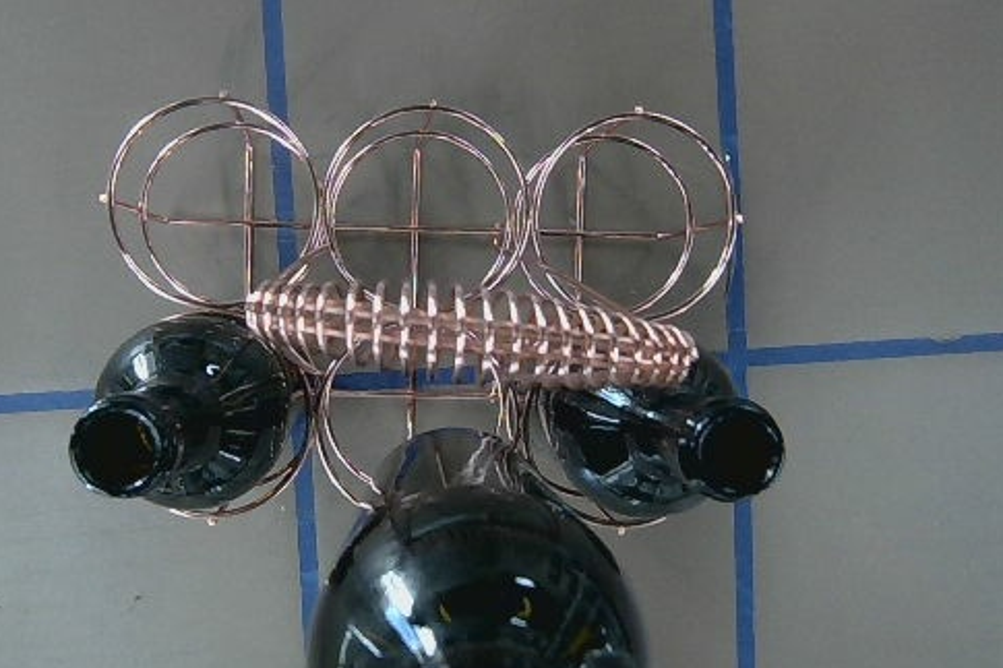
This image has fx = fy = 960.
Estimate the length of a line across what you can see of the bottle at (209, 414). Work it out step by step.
Actual size ≈ 7.0 cm
Opposite edges: (95, 390), (283, 430)
Size in pixels = √((283 - 95)² + (430 - 390)²) = 192 px
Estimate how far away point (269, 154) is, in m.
0.50
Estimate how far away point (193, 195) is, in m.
0.50
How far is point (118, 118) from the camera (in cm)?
49.6
